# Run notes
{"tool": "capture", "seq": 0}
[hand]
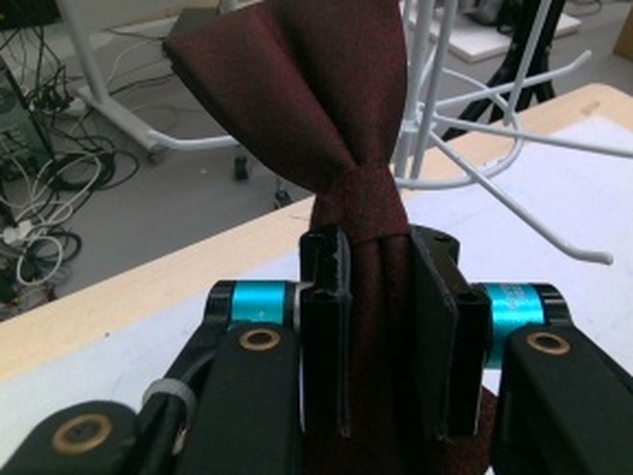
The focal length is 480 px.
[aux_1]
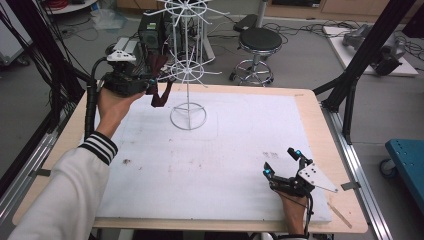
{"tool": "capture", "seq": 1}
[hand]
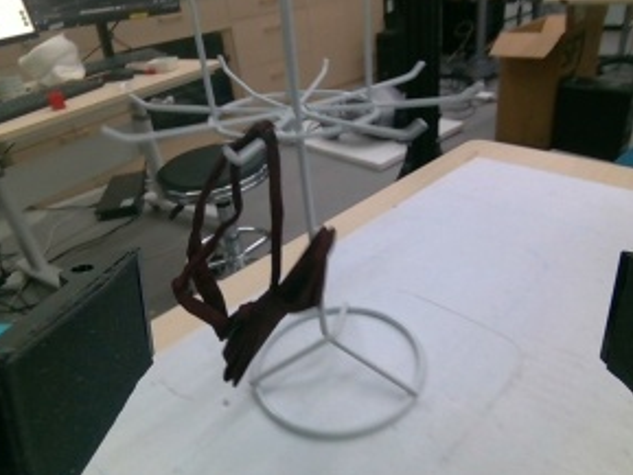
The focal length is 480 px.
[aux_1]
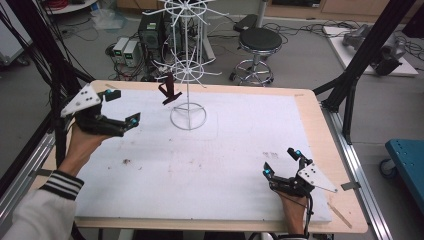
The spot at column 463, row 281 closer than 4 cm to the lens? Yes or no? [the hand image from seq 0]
no

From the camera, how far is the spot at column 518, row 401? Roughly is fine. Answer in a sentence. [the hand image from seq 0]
The z-distance from the camera to the spot at column 518, row 401 is 7 cm.

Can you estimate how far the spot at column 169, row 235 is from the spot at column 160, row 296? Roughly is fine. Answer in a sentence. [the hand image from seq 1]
The distance from the spot at column 160, row 296 to the spot at column 169, row 235 is 43 cm.

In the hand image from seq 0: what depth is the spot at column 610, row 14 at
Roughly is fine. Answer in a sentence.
The distance between the camera and the spot at column 610, row 14 comes out to 243 cm.

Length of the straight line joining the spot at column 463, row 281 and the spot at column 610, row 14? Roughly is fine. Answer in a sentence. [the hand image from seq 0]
A straight line from the spot at column 463, row 281 to the spot at column 610, row 14 would be 302 cm long.

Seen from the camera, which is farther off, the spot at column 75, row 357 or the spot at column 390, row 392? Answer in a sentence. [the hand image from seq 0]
In terms of distance to the camera, between the spot at column 75, row 357 and the spot at column 390, row 392 the larger belongs to the spot at column 75, row 357.

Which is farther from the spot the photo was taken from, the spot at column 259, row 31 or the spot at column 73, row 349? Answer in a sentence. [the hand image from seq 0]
Of the spot at column 259, row 31 and the spot at column 73, row 349, the one with the larger depth is the spot at column 73, row 349.

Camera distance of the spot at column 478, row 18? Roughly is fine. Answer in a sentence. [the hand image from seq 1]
The image puts the spot at column 478, row 18 at a depth of 337 cm.

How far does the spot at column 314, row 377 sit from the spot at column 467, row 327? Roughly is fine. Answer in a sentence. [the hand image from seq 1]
The actual distance between the spot at column 467, row 327 and the spot at column 314, row 377 is close to 14 cm.

